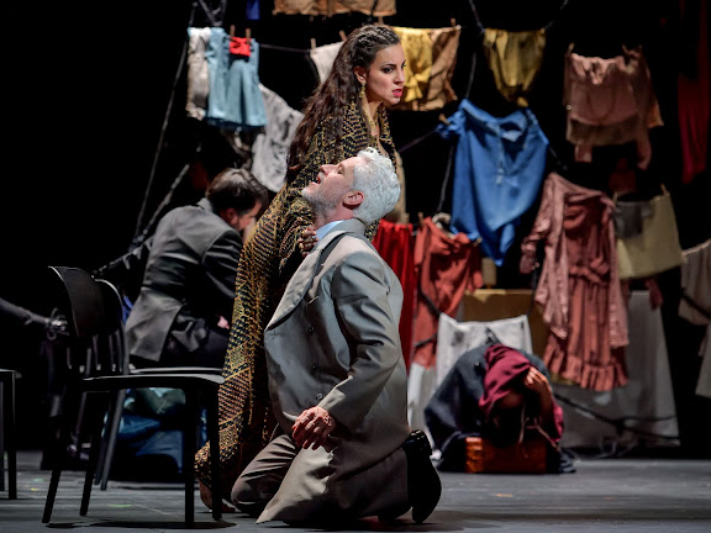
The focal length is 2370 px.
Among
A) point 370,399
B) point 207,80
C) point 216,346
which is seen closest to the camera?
point 370,399

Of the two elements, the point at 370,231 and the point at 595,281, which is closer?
the point at 370,231

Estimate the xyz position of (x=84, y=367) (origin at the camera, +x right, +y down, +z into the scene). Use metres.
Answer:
(-1.27, 0.47, 11.14)

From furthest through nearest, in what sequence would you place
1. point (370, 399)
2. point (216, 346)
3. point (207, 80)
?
point (207, 80) → point (216, 346) → point (370, 399)

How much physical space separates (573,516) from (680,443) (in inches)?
319

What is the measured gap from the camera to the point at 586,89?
45.4 feet

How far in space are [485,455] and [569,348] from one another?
2779mm

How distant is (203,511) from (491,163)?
729 cm

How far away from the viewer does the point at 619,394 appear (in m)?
14.4

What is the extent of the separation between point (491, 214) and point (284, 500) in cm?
823

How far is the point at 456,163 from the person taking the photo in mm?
13969

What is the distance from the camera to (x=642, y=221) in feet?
46.5

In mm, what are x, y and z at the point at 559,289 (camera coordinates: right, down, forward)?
(1198, 134, 13923)

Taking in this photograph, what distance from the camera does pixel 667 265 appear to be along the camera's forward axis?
14.0 meters

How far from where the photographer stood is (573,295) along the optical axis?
14056 mm

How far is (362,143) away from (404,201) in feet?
23.5

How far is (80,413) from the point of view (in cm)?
1137

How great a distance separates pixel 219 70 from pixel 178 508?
20.1 feet

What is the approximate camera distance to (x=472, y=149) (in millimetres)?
13930

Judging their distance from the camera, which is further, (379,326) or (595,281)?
(595,281)

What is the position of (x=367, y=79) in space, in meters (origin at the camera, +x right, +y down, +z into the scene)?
(0.03, -0.53, 6.78)

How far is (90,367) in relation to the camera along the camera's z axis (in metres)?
11.1

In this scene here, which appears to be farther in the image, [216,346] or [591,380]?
[591,380]
